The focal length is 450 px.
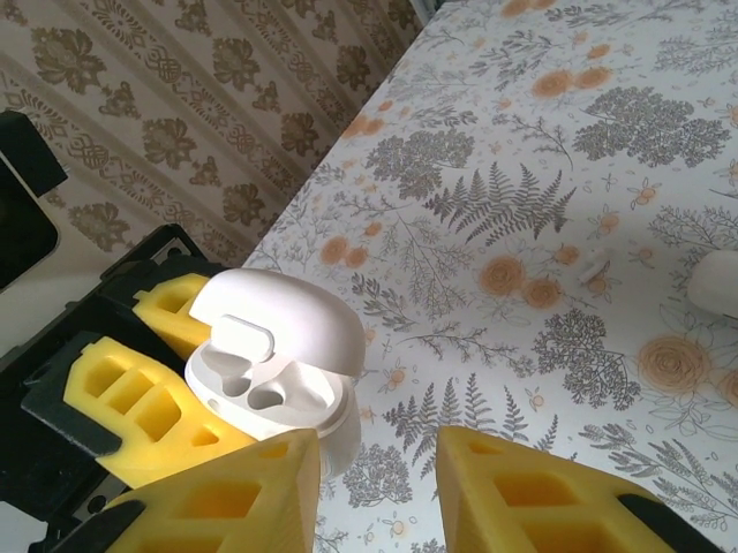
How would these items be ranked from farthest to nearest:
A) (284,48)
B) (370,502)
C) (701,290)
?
(284,48) > (370,502) > (701,290)

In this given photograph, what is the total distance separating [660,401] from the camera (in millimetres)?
293

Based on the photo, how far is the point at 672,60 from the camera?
41.9cm

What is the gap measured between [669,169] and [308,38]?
1.716 feet

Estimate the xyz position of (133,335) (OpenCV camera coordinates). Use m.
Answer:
(-0.078, 0.020, 0.146)

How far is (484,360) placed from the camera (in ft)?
1.23

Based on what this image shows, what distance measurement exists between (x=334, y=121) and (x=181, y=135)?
9.73 inches

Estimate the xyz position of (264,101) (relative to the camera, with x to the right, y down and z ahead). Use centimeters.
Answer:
(-15.7, -25.4, 65.5)

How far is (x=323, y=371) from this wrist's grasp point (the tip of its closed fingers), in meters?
0.02

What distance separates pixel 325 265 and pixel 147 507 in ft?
1.58

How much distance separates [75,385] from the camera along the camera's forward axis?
116 mm

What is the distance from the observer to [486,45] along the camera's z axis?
1.925 feet

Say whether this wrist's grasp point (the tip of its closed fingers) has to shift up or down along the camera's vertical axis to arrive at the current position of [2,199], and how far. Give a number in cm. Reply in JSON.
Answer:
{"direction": "up", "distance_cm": 5.6}

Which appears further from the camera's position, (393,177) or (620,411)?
(393,177)

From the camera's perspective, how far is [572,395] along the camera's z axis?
1.062 feet

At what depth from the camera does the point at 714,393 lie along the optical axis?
28.0cm

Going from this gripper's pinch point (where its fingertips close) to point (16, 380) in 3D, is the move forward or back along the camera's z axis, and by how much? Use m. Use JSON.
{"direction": "forward", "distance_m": 0.035}

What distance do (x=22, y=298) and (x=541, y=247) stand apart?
0.37m

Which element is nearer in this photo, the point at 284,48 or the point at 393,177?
the point at 393,177

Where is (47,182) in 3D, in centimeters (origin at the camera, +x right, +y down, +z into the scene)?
(-9.9, -2.9, 13.6)

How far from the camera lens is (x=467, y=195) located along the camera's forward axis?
475mm

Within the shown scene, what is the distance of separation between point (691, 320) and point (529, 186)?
0.617 ft

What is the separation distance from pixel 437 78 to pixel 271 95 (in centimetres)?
24.1

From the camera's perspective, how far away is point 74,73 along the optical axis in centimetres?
50.7

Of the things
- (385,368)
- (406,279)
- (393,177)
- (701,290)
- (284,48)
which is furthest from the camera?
(284,48)

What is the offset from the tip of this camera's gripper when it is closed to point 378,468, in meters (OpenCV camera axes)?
(0.004, 0.125, 0.283)
